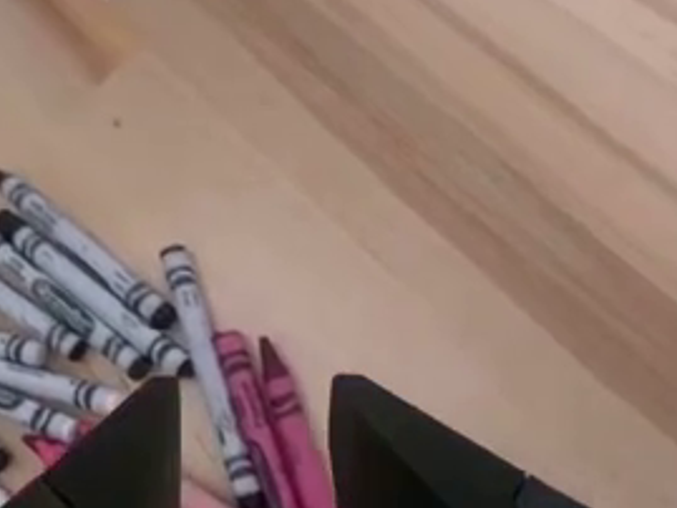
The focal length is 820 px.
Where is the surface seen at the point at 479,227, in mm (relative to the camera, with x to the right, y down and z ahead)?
(39, -8, 247)

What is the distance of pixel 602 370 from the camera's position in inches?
9.09

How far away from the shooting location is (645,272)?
0.24m

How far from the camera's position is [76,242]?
0.26 metres

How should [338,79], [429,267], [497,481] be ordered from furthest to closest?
[338,79] > [429,267] > [497,481]

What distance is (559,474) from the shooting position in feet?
0.74

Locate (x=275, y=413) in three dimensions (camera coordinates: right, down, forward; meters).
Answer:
(-0.019, 0.046, 0.235)

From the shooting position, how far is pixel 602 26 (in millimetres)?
257

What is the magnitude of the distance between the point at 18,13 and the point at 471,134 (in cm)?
17.6

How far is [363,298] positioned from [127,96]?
11.1 cm

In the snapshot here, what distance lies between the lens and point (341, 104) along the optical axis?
10.41 inches

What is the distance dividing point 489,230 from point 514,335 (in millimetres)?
31

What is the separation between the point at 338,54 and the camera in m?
0.27

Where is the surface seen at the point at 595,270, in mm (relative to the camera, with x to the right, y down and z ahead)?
(68, 5, 238)

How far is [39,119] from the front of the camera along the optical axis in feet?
0.93

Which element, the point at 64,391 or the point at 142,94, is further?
the point at 142,94

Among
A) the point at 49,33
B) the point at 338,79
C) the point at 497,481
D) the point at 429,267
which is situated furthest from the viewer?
the point at 49,33

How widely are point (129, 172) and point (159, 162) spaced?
1.1 centimetres

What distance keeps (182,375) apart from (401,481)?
17.5cm

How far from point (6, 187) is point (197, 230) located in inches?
2.86

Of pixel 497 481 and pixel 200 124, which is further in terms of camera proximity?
pixel 200 124

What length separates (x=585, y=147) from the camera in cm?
24.8
